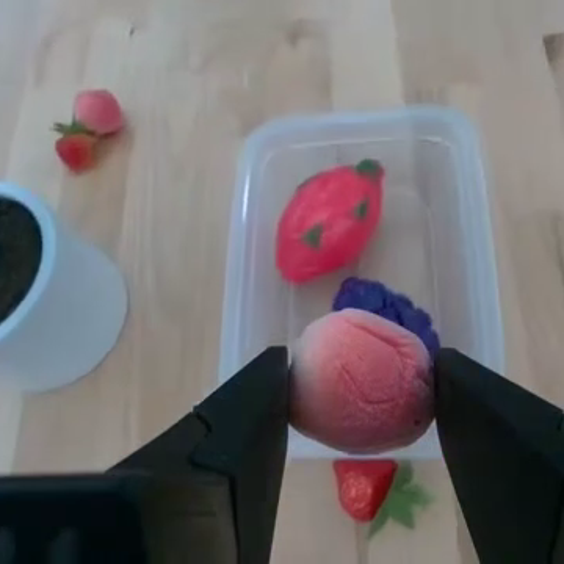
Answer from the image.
(1) Would a small pan to the left move the white pot at (x=54, y=339) closer to the edge of the picture?
Solution: No
(2) Compared with panning right, does panning the camera left carry less or more chance of the white pot at (x=54, y=339) blocking the middle of the view?
Solution: More
